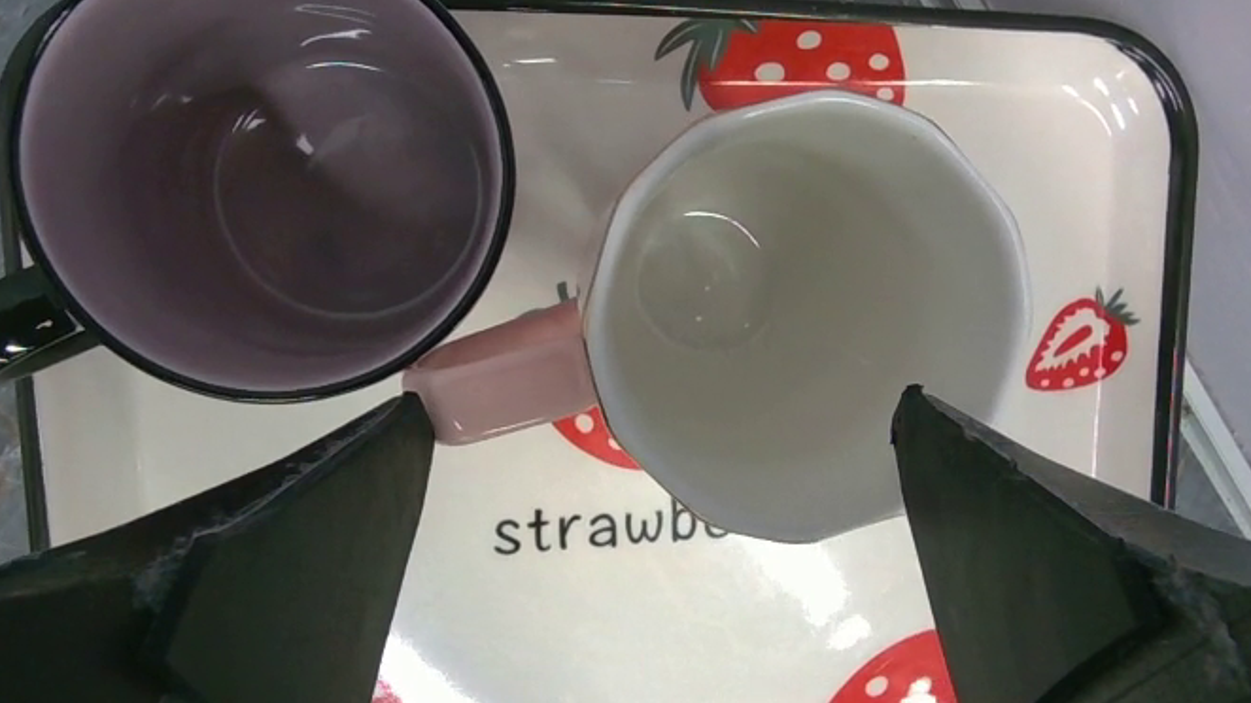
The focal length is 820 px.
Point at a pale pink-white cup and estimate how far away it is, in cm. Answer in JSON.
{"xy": [811, 308], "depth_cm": 20.5}
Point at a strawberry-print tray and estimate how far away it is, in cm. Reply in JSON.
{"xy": [1006, 70], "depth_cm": 26.3}
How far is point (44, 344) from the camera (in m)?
0.16
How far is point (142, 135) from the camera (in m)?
0.18
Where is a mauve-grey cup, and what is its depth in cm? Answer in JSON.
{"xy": [261, 169], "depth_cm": 22.6}
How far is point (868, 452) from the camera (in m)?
0.17
